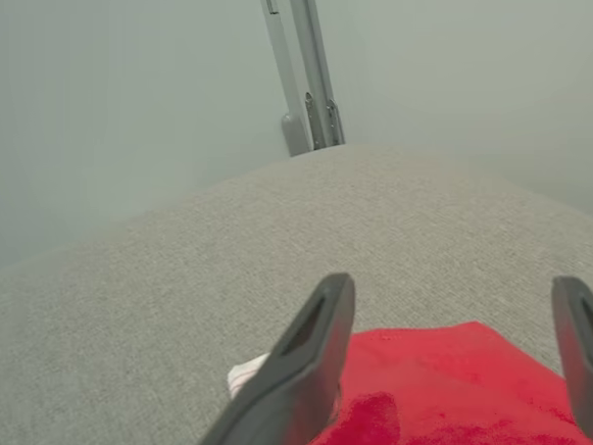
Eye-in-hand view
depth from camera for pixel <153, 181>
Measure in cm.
approximately 96.7 cm
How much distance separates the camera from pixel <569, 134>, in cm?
approximately 60.8 cm
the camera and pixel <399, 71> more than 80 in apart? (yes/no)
no
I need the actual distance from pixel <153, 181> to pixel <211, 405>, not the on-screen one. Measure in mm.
approximately 744 mm
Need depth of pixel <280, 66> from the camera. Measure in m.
approximately 1.011 m
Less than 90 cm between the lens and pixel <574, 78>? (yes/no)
yes
